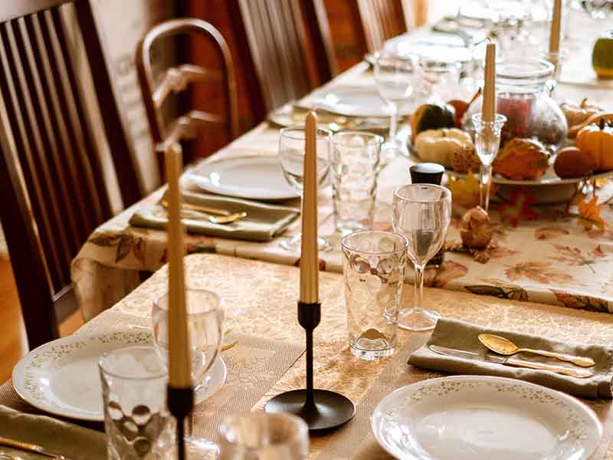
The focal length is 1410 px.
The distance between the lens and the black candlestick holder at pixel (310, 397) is 1.6 meters.
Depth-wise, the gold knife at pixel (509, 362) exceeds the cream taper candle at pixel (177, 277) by 0.4 meters.
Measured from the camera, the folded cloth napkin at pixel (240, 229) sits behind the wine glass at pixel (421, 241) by 0.3 meters.
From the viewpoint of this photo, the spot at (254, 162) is 2.5 meters away.
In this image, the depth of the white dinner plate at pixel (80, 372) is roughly 1.7 meters.
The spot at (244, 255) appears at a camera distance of 2.1 meters.
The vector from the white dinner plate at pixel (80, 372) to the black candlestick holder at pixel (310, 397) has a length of 0.3 meters.
